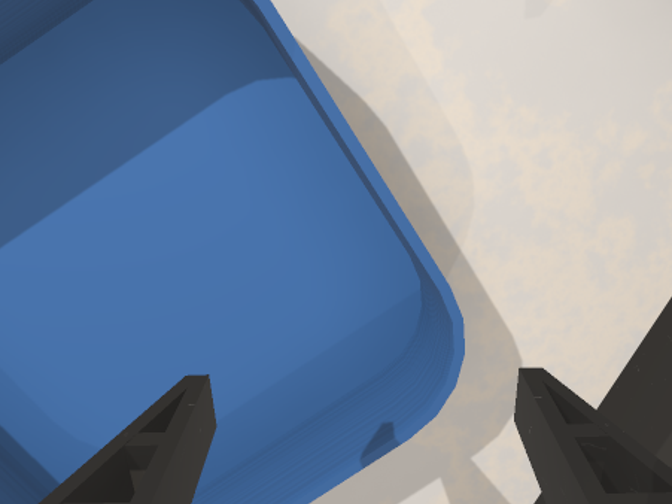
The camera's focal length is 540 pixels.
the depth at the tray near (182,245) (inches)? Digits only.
8.1
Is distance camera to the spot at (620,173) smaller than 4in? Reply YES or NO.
NO
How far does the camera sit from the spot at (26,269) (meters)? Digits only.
0.202
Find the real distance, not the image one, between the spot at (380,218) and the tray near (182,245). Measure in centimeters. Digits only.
7.6
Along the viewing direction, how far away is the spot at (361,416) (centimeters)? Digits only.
20.8
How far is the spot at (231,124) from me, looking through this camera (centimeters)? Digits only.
19.6
